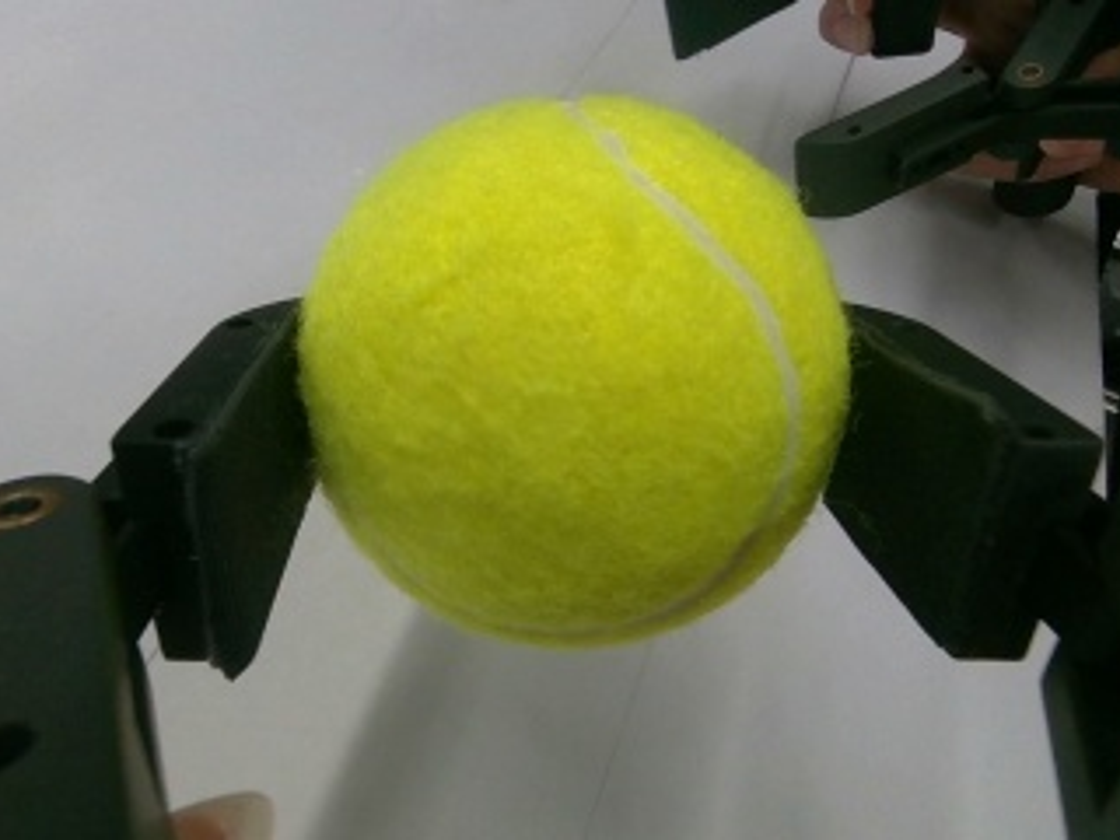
Operator: Compared to 0.03 meters, is the tennis ball located at x=572, y=341 wider?
Robot: Yes.
